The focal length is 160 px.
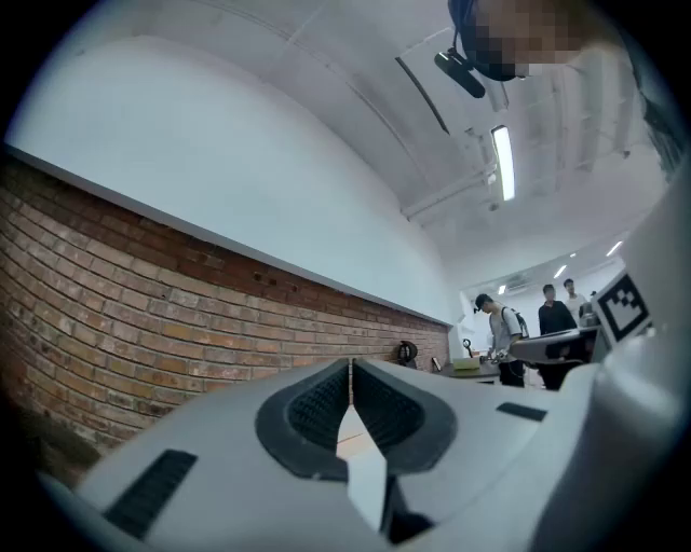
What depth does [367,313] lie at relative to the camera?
116.0cm

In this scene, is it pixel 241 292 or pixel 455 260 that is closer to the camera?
pixel 241 292

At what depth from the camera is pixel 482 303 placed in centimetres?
167.0

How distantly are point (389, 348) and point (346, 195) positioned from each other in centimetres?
125.4

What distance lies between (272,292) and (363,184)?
1.34 m

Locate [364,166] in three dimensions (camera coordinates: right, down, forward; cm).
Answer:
(18.5, -131.3, 169.7)

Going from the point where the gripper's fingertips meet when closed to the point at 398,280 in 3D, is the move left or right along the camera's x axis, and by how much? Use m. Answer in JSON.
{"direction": "right", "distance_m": 0.430}

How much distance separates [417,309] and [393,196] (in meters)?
1.58

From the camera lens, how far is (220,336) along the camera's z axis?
0.50 m

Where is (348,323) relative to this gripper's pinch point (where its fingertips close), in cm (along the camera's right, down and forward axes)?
(-1.1, 24.2, 88.7)

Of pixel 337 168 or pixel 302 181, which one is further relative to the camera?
pixel 337 168

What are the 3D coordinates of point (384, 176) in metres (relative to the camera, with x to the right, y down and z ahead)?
(0.489, -1.372, 1.965)

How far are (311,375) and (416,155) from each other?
7.953 ft

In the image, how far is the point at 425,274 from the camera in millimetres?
2062

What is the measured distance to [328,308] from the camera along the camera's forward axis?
923 millimetres

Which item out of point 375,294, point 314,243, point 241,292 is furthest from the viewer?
point 375,294

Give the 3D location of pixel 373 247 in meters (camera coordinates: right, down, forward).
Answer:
(0.185, -0.227, 1.216)

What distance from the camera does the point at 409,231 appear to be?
210.5 cm

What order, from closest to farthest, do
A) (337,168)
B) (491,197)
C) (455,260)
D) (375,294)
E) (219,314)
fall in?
1. (219,314)
2. (375,294)
3. (337,168)
4. (491,197)
5. (455,260)

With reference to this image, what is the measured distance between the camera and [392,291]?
123.5 cm

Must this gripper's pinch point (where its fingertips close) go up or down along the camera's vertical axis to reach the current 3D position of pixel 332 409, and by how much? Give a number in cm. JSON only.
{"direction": "down", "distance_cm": 2.8}

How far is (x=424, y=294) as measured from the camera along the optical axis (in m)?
1.78

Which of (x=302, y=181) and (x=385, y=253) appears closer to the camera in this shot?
(x=302, y=181)

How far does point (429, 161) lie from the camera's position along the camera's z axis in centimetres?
172.6

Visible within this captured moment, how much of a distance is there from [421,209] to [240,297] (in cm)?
227.6

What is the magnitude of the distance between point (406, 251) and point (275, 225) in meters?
1.45

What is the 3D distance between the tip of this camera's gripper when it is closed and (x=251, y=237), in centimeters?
63.0
